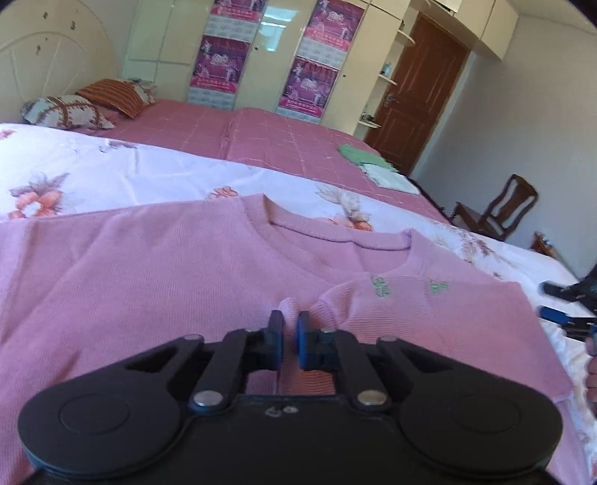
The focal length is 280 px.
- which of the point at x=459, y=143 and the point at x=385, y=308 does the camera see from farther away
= point at x=459, y=143
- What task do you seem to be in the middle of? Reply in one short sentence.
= I seem to be folding a pink long-sleeved top on a bed.
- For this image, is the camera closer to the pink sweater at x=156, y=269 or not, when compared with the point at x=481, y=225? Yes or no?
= Yes
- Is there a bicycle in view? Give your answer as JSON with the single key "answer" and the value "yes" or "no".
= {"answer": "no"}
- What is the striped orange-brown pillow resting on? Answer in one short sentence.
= The striped pillow is on the bed at the back of the room.
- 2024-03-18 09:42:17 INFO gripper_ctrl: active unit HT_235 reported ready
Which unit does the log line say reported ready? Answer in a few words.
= HT_235
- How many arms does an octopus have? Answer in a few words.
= Eight arms
